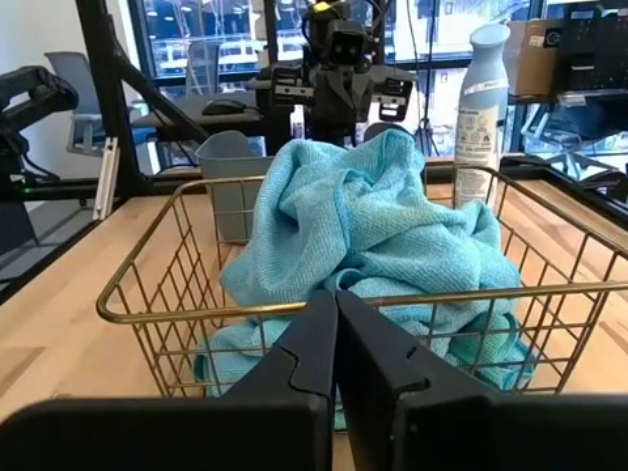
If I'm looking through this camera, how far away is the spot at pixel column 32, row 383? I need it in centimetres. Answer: 33 cm.
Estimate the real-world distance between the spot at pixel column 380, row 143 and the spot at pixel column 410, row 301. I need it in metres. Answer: 0.12 m.
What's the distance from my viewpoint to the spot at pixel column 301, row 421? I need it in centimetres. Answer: 3 cm.
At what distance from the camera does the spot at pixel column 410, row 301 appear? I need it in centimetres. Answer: 21 cm.
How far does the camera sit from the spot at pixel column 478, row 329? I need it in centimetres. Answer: 25 cm.
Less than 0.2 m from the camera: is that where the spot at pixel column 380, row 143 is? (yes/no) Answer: No.
